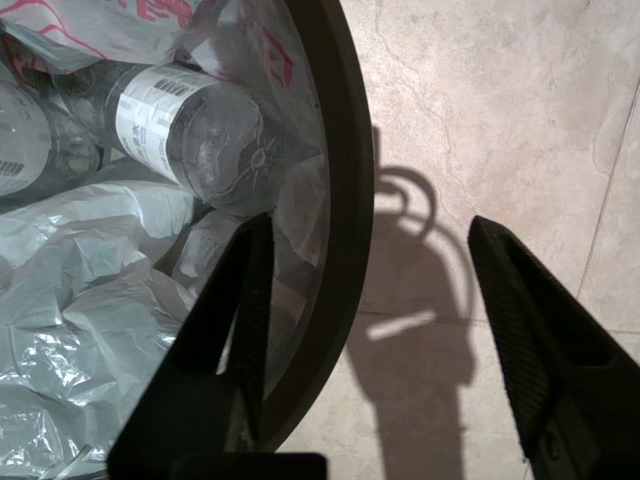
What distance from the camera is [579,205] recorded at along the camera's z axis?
422 mm

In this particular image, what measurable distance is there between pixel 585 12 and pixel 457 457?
458 millimetres

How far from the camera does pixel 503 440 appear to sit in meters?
0.503

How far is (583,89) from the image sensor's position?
15.27 inches

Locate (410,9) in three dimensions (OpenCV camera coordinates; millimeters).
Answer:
(73, -185, 369)

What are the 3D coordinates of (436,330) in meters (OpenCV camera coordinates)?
(0.117, 0.092, 0.461)

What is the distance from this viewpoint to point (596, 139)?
40.2 cm

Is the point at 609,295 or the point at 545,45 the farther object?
the point at 609,295

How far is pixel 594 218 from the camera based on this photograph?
0.427 meters

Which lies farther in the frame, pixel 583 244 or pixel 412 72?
pixel 583 244

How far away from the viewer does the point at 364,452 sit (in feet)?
1.649

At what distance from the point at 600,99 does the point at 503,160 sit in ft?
0.315

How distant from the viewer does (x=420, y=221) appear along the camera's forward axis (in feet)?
1.395

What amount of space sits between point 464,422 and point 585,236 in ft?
0.768

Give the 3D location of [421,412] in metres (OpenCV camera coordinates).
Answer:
(0.110, 0.186, 0.490)

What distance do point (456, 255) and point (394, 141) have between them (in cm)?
12.5

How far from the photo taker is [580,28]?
1.220 ft

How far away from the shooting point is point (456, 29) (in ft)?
1.226

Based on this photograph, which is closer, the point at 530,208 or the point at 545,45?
the point at 545,45

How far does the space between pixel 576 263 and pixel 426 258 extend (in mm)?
150

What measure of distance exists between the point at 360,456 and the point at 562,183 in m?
0.355
